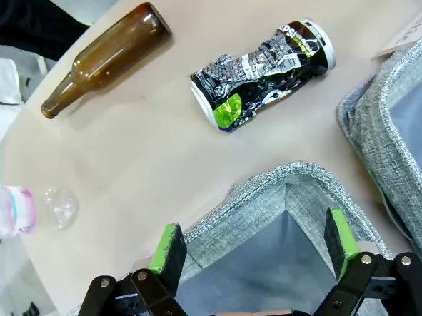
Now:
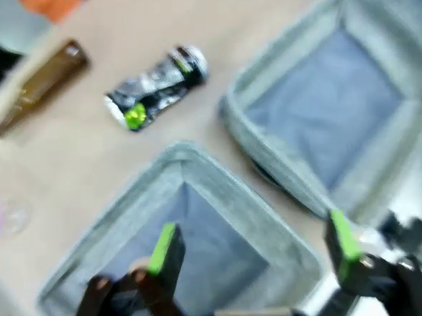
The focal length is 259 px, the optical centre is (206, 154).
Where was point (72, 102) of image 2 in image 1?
[143, 82]
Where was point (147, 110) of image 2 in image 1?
[245, 103]
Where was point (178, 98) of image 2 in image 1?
[288, 90]
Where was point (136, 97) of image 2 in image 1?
[231, 84]
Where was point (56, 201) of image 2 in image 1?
[110, 204]
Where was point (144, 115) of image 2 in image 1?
[240, 110]
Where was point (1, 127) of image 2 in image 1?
[51, 104]
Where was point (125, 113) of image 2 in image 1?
[215, 104]
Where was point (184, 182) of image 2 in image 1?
[285, 212]
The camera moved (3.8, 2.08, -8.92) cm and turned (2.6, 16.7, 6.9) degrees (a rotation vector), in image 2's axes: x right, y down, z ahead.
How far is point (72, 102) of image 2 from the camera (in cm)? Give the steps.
Same point in image 1: (143, 82)
Lens distortion: too large to triangulate
Depth by eye ~ 34.8 cm
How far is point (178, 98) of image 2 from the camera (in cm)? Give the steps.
Same point in image 1: (288, 90)
Lens distortion: too large to triangulate
Depth by eye ~ 32.9 cm
